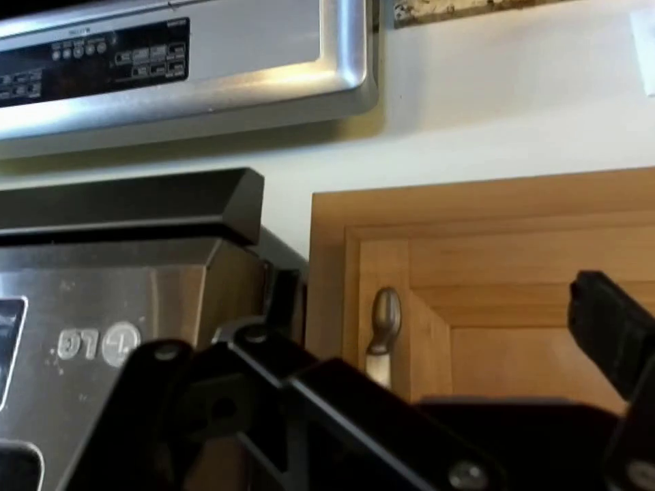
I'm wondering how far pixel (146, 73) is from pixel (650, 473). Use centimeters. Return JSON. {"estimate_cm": 65.8}
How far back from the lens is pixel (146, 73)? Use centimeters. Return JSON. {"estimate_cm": 61.9}
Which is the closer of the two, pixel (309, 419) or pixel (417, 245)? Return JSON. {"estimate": "pixel (309, 419)"}
